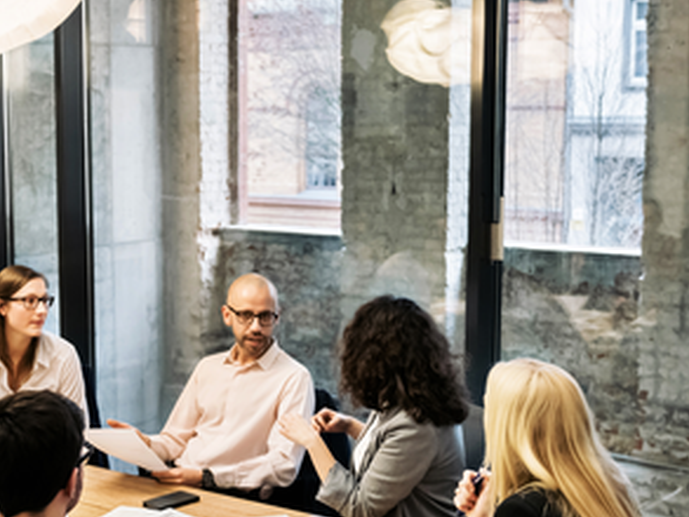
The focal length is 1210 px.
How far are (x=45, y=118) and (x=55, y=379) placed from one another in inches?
66.2

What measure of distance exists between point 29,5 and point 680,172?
2.97m

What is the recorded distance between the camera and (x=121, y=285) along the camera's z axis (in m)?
5.45

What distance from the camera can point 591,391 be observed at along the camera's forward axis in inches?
172

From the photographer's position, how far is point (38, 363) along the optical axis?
443 centimetres

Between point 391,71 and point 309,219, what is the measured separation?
68 cm

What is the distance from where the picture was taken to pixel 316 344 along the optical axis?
15.9 ft

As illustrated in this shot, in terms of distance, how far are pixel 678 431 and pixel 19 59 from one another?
11.2ft

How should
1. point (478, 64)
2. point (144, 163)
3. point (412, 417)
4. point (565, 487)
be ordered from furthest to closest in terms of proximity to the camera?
point (144, 163) → point (478, 64) → point (412, 417) → point (565, 487)

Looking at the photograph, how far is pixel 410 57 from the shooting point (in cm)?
453

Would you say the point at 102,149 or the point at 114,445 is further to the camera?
the point at 102,149

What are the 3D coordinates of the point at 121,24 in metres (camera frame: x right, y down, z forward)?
(-0.99, -1.04, 5.31)

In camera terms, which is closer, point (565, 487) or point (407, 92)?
point (565, 487)

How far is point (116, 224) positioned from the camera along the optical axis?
5450 millimetres

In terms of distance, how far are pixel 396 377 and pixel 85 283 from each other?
2.42m

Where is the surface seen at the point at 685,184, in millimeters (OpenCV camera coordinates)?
(1101, -241, 4149)

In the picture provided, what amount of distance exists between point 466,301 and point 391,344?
1.02m

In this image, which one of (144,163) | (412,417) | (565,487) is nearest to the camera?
(565,487)

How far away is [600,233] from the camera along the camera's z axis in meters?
4.30

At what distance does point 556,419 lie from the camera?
2.61m

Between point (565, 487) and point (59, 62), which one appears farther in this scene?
point (59, 62)

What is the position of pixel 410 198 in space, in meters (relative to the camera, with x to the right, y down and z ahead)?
(0.24, -0.22, 4.59)

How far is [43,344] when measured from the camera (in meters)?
4.48
